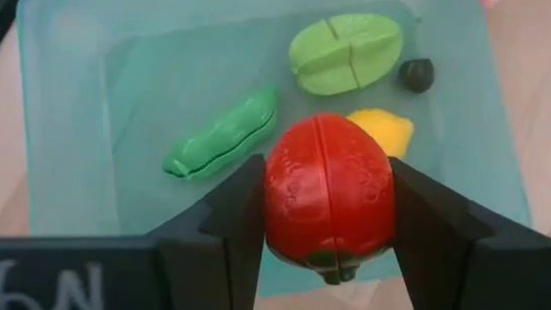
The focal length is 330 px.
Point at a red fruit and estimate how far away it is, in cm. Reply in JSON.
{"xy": [329, 184], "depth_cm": 8.1}
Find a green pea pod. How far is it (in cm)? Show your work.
Location: (206, 152)
Endpoints: (172, 173), (276, 107)
Apparent size = sqrt((276 - 172)^2 + (173 - 107)^2) = 123 px
Actual size ≈ 7.8 cm
Depth = focal length * actual size / apparent size = 330 * 7.8 / 123 = 20.9 cm
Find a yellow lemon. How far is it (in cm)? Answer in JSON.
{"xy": [390, 130], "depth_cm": 19.5}
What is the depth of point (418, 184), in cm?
8.5
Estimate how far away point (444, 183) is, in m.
0.228
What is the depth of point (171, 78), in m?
0.239
